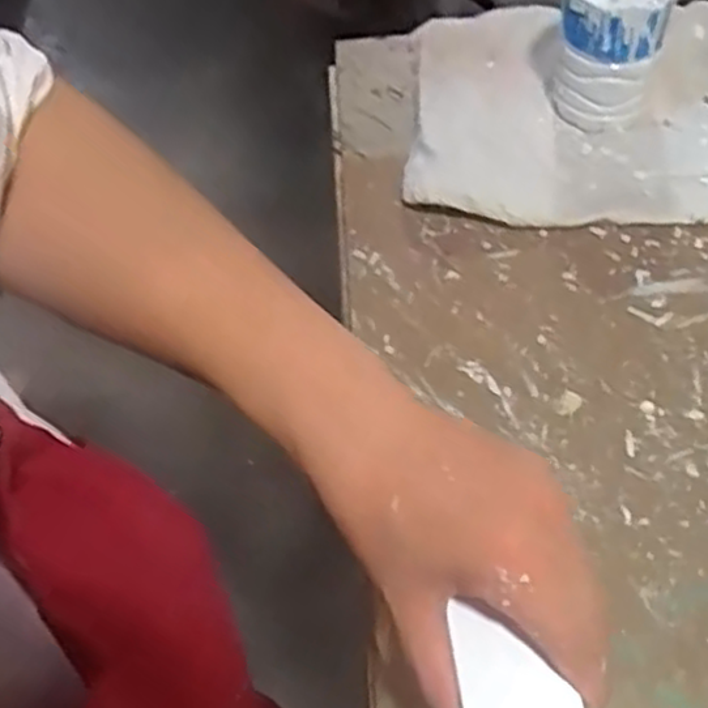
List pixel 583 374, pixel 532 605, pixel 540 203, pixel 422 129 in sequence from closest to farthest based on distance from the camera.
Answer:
pixel 532 605 < pixel 583 374 < pixel 540 203 < pixel 422 129

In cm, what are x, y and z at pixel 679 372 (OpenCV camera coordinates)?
(17.6, 0.9, 45.3)

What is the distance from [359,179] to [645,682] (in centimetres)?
35.7

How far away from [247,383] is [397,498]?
0.235 feet

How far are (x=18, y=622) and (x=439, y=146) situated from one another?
0.437 meters

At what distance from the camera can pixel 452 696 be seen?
0.286 meters

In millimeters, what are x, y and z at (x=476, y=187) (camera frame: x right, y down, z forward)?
(75, -99, 534)

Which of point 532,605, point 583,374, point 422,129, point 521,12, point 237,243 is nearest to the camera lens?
point 532,605

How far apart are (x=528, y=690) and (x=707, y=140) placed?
405mm

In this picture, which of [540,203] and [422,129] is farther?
[422,129]

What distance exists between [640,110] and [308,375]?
36.9 centimetres

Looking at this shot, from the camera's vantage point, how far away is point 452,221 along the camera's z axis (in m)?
0.539

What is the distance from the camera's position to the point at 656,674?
1.181ft

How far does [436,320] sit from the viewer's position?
19.63 inches

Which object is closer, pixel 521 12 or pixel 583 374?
pixel 583 374

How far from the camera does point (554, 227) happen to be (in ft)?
1.706

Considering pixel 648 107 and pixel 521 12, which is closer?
pixel 648 107

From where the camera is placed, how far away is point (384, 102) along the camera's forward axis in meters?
0.619

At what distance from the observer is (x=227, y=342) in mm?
323

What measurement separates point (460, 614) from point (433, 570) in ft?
0.084

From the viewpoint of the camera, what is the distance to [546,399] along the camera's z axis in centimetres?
45.6

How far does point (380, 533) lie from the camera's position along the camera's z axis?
296 mm

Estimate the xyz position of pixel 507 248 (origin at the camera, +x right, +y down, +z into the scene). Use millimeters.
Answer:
(92, -62, 520)
